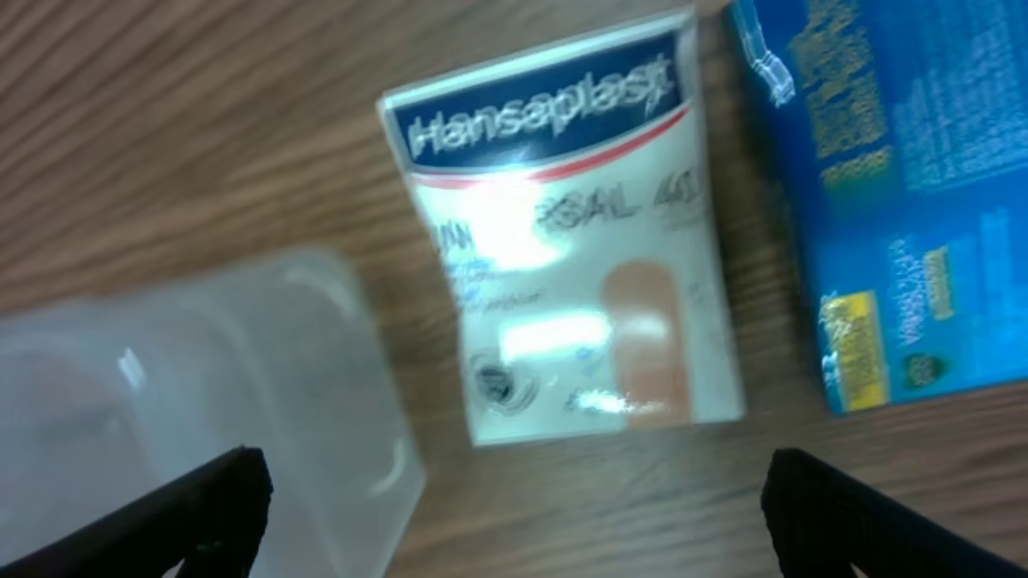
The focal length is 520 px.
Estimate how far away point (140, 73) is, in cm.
18.8
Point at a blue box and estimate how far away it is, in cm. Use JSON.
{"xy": [877, 177], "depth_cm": 12.0}
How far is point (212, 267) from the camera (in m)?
0.207
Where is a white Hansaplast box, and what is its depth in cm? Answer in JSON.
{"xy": [571, 241], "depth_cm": 13.1}
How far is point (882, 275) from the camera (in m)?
0.126
